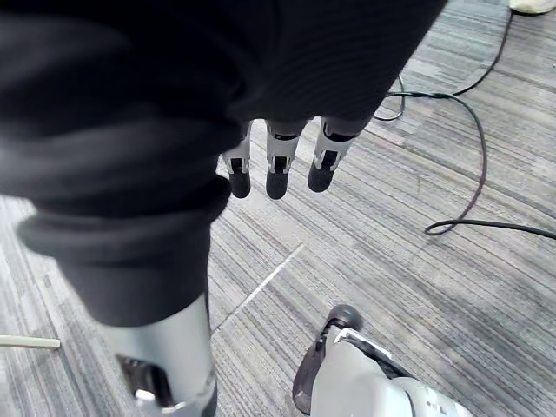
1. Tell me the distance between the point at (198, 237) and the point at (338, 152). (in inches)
4.5 in
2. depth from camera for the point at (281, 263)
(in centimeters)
58.3 cm
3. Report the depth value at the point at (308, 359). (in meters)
0.459 m
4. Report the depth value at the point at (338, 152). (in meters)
0.153 m
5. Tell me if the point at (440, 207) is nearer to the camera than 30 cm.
Nope
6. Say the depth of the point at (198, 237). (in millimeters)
64 mm
